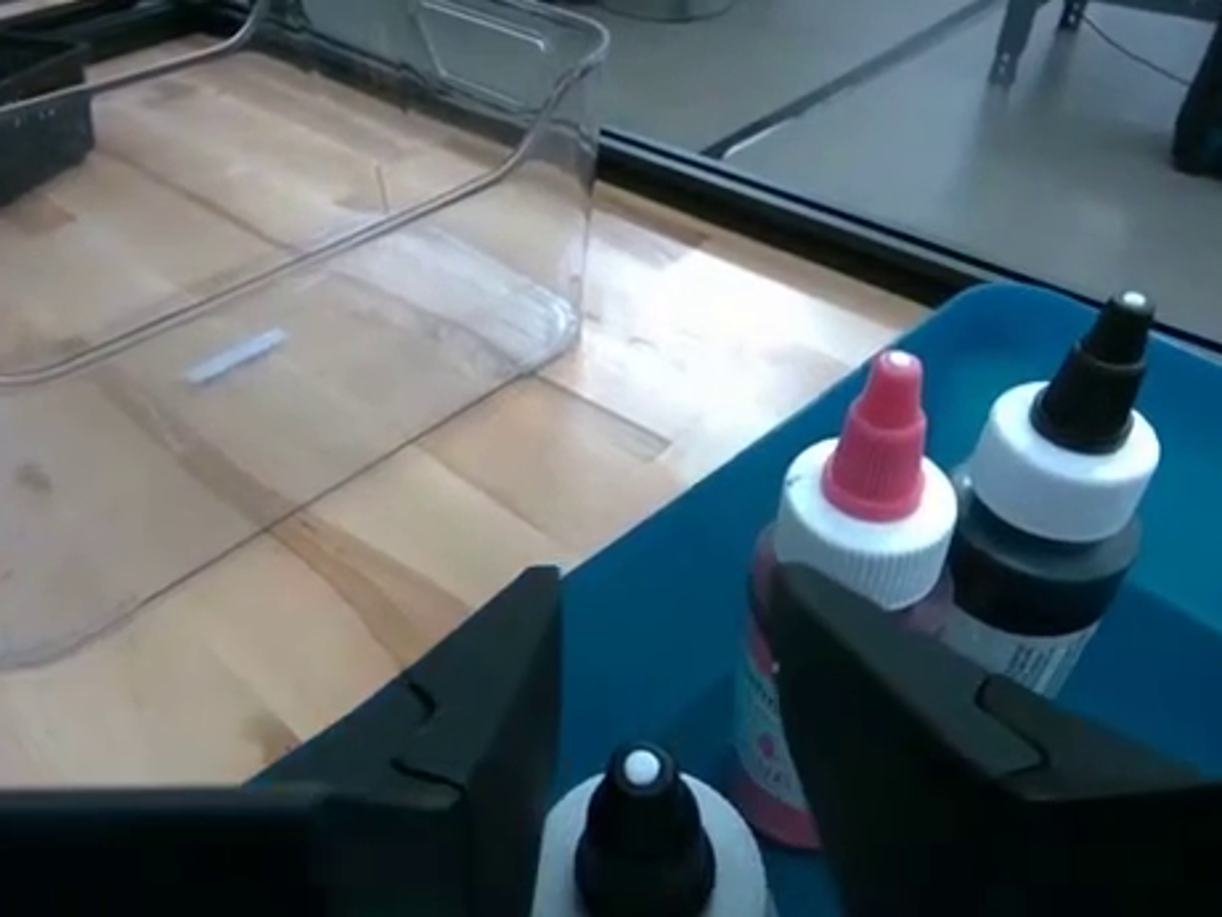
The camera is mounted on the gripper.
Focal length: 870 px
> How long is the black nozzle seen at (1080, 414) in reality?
2.3 cm
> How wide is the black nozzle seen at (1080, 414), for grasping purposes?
1.1 cm
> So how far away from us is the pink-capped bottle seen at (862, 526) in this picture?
12.9 cm
